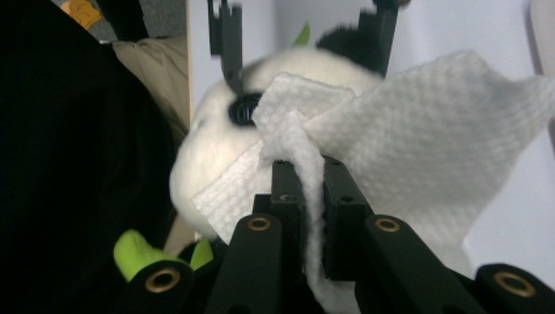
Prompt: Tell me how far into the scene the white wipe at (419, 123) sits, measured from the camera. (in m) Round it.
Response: About 0.09m.

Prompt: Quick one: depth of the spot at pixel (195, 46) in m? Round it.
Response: About 0.27m from the camera.

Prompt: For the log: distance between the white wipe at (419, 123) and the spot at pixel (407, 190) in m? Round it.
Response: Close to 0.03m.

